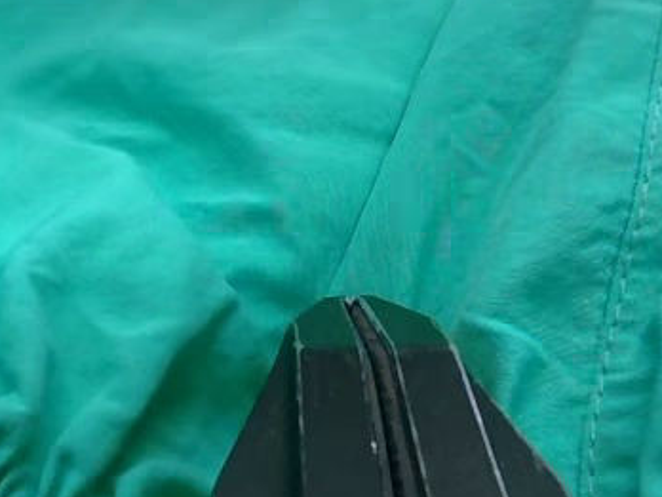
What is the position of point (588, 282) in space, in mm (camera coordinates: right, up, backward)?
(32, -4, -97)

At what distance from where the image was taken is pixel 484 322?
0.09m

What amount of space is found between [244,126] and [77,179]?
0.095 feet

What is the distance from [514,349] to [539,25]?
0.07 metres

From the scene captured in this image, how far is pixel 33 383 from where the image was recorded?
0.08 metres

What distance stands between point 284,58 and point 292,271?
4.8cm

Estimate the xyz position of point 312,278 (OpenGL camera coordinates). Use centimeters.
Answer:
(-0.3, -0.4, -10.4)

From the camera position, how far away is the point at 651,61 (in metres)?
0.13

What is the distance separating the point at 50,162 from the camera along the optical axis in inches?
4.32

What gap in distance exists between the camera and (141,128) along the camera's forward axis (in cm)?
12.2

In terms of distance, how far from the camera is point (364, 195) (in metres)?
0.12

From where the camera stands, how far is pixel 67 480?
0.08 meters

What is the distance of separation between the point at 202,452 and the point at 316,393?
24 mm

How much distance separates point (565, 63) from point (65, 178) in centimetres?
8.3

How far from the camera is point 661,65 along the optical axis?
0.415ft

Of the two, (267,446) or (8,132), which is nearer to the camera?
(267,446)

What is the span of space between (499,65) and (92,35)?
2.87 inches

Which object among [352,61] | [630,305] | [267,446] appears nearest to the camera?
[267,446]

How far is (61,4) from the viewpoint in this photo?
0.14 meters

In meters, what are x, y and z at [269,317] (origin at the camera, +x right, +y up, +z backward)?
(-0.008, -0.009, -0.098)

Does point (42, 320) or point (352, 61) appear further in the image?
point (352, 61)

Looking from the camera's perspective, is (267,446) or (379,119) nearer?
(267,446)

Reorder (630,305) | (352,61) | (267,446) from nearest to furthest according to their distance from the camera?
(267,446) < (630,305) < (352,61)
